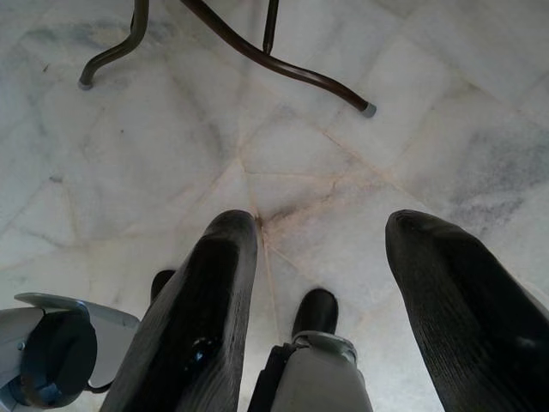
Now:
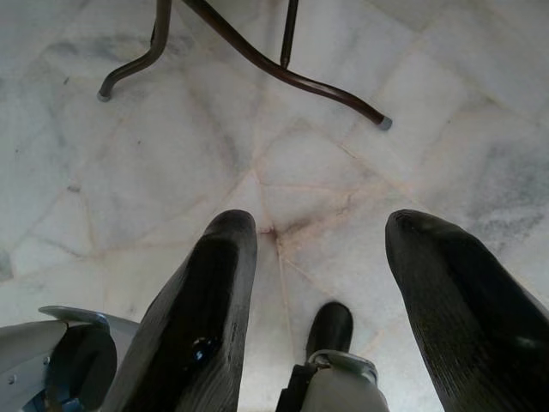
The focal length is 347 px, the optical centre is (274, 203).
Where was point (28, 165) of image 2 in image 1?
[8, 155]
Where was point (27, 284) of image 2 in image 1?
[9, 276]
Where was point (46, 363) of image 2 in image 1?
[21, 349]
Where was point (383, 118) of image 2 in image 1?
[368, 104]
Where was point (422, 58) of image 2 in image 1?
[406, 45]
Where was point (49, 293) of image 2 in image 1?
[32, 284]
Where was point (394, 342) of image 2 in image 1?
[378, 327]
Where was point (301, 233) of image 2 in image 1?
[286, 221]
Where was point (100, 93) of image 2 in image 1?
[81, 82]
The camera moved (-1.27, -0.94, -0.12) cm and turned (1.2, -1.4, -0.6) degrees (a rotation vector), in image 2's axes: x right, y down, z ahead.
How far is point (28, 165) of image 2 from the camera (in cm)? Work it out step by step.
Same point in image 1: (8, 155)
Lens distortion: small
Corrected for the turn = (8, 155) rotated by (-1.2, 1.4, 0.6) degrees = (22, 161)
Shift in x = 22 − 28 = -6 px, too small to triangulate
Depth ≈ 83.8 cm
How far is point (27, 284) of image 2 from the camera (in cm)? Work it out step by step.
Same point in image 1: (9, 276)
Lens distortion: small
Corrected for the turn = (9, 276) rotated by (-1.2, 1.4, 0.6) degrees = (20, 280)
Shift in x = 20 − 27 = -7 px, too small to triangulate
Depth ≈ 76.6 cm
